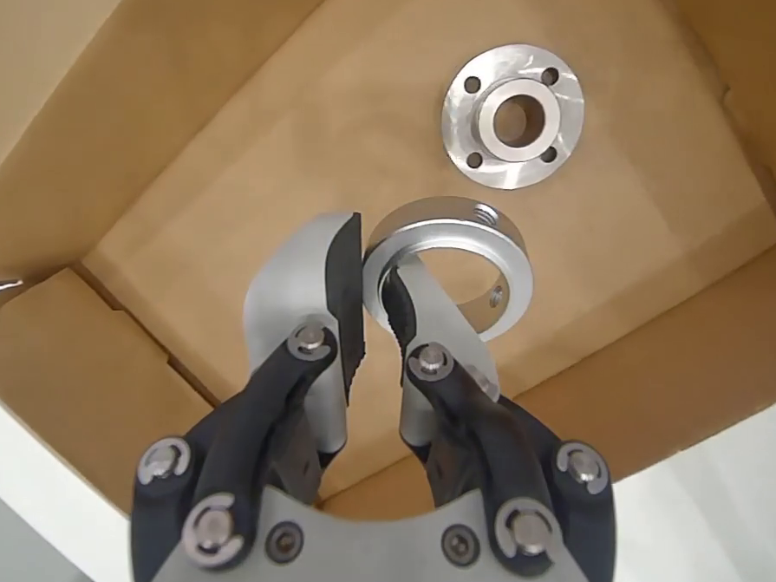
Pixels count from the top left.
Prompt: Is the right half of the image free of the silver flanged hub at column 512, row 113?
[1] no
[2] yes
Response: 1

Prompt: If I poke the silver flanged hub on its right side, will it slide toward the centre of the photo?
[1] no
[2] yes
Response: 2

